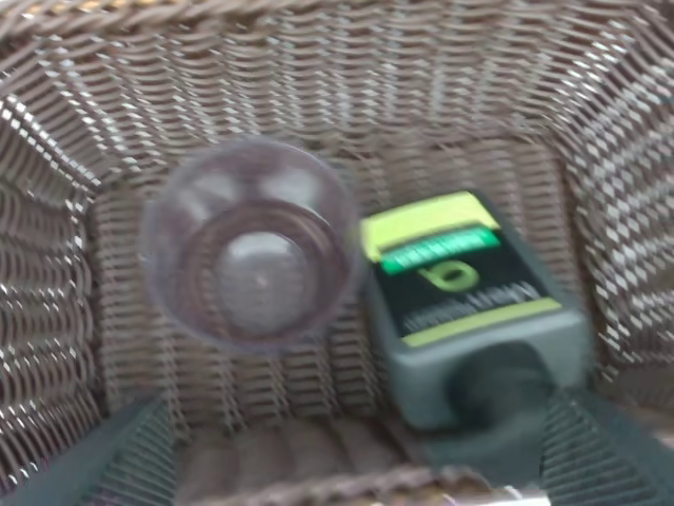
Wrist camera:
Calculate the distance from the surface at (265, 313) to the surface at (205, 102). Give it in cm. About 9.6 cm
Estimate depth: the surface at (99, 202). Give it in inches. About 12.2 in
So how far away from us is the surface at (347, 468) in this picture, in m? About 0.212 m
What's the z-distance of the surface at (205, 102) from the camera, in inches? About 11.1 in
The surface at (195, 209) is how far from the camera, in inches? About 11.1 in
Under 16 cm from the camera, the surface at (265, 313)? No
